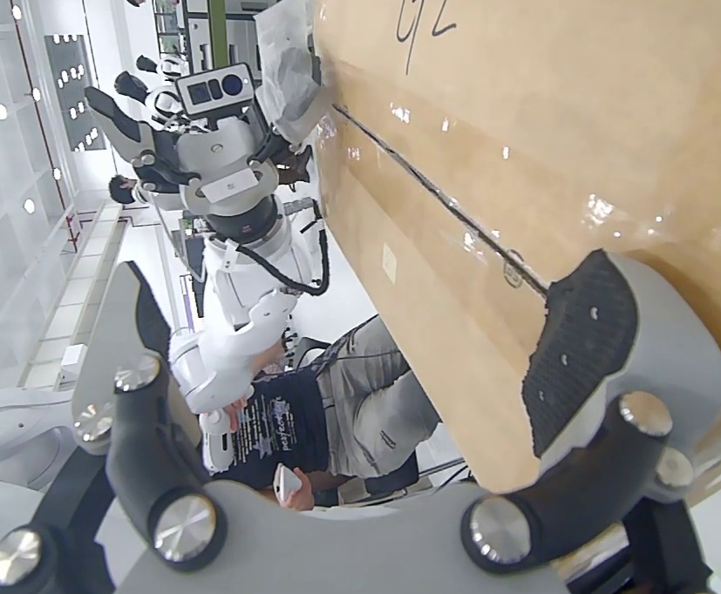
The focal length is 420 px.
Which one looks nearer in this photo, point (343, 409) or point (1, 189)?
point (343, 409)

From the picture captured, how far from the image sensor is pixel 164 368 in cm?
8.8

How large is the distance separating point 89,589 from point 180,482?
22 mm

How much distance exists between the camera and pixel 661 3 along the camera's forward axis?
0.071 metres

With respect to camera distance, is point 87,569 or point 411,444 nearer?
point 87,569

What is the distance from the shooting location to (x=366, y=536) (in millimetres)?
61

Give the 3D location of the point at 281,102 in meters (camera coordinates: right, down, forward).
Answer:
(-0.053, -0.129, 0.262)

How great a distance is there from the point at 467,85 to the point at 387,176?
3.20 inches

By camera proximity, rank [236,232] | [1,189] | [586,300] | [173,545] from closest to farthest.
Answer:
[173,545] < [586,300] < [236,232] < [1,189]

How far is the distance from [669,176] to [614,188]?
1.4 centimetres

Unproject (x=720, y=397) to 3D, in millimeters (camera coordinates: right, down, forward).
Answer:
(64, 18, 72)

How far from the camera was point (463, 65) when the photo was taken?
13.4 cm

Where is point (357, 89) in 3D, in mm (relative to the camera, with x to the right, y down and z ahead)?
(-2, -118, 224)

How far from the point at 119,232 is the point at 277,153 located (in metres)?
6.866

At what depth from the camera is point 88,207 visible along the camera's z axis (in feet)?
20.052

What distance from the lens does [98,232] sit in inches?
240.20

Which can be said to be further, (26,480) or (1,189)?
(1,189)

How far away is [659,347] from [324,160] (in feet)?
0.956

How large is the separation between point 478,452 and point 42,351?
21.849ft

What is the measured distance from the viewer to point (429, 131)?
164 millimetres

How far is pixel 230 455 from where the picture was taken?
1.101 m

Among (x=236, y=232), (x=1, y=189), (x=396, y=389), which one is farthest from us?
(x=1, y=189)

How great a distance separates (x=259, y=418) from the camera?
46.42 inches
